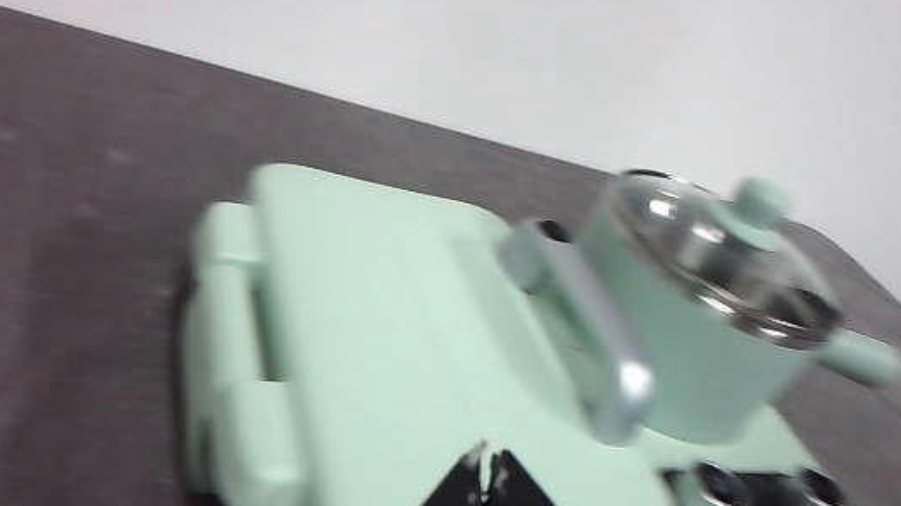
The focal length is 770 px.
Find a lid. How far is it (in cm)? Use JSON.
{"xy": [722, 248], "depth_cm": 44.1}
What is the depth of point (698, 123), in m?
0.939
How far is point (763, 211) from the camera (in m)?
0.434
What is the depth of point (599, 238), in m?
0.437
